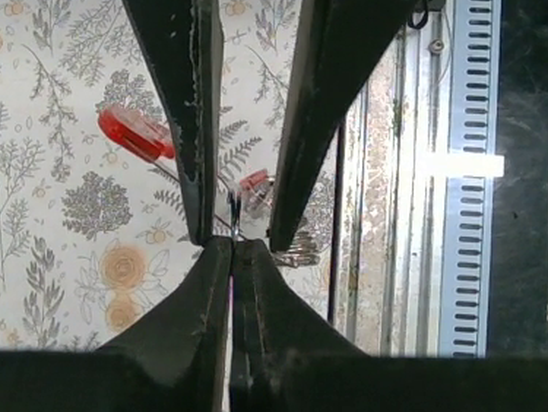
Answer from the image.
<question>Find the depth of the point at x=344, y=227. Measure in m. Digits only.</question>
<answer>0.50</answer>
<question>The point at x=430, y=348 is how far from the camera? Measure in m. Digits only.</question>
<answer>0.50</answer>
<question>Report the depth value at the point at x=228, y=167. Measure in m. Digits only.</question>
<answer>0.50</answer>
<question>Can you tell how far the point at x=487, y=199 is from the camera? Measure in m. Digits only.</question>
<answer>0.50</answer>
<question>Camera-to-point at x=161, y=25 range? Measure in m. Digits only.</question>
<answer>0.10</answer>
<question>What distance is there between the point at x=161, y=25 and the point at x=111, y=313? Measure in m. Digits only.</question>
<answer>0.44</answer>
